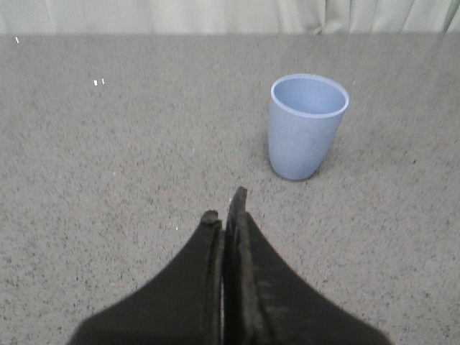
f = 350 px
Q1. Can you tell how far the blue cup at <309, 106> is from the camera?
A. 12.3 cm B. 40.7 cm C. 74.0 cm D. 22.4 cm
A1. B

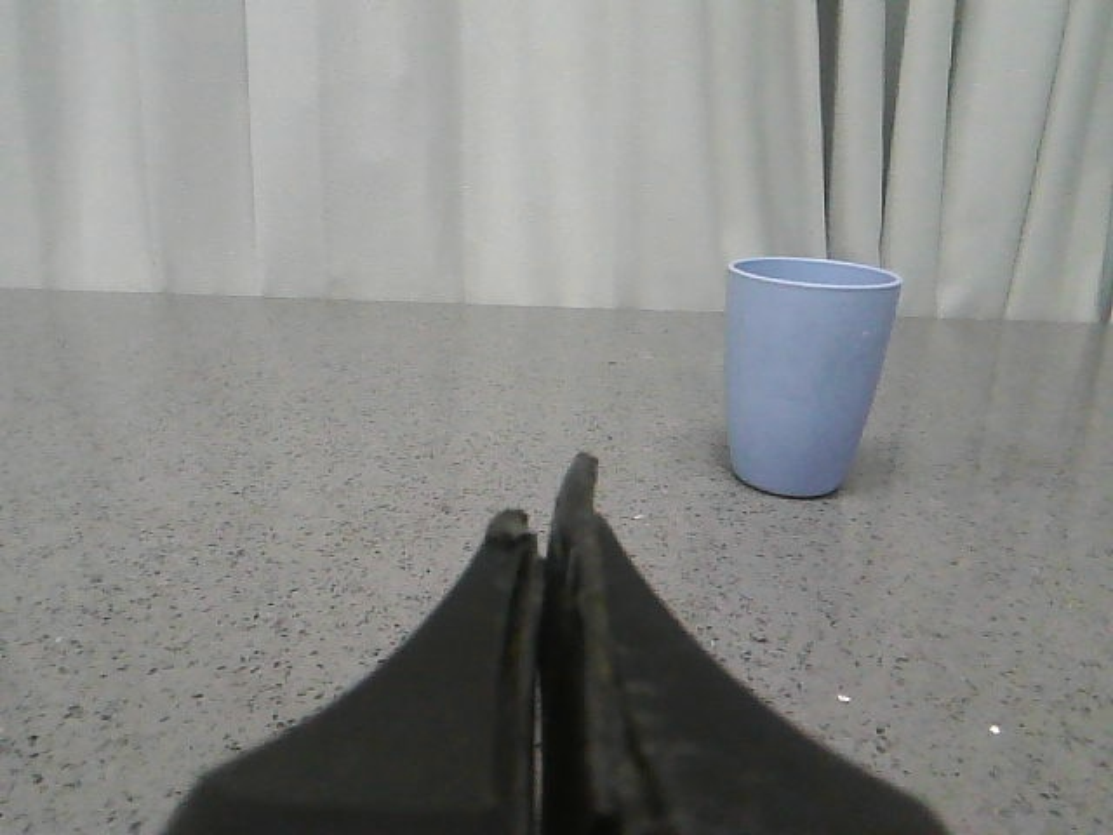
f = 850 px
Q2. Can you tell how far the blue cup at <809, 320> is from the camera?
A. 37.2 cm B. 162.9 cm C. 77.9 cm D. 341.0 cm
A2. A

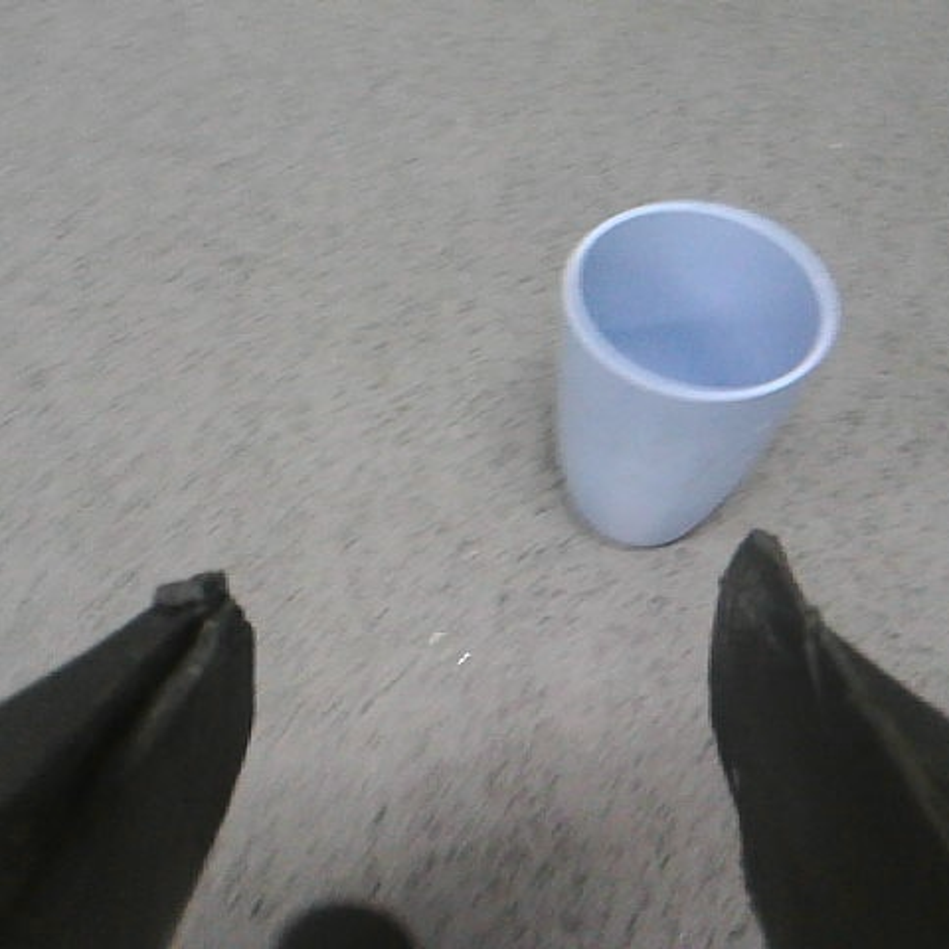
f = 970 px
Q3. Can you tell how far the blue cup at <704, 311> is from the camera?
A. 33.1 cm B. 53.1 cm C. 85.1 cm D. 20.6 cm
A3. A

